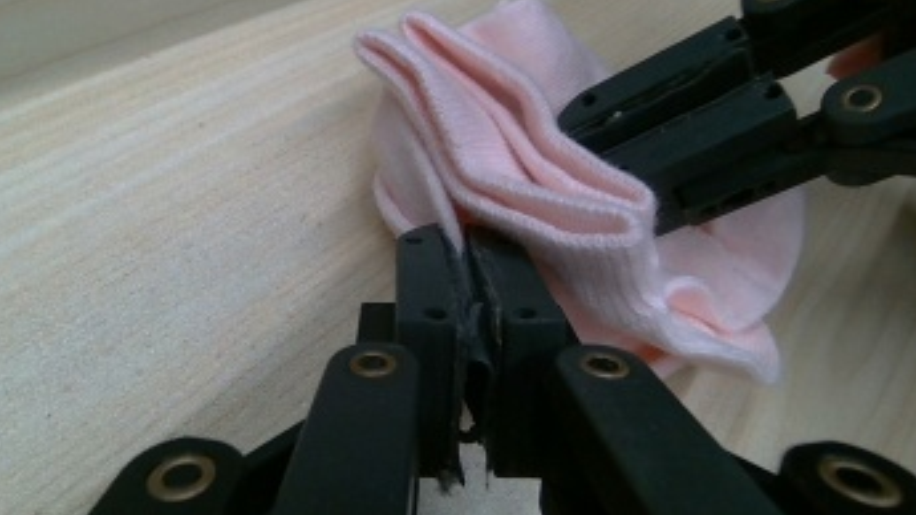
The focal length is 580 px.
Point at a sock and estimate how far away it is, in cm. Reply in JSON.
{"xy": [532, 168], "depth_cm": 9.6}
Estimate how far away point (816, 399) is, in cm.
13.3
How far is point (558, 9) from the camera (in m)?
0.184
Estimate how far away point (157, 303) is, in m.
0.101
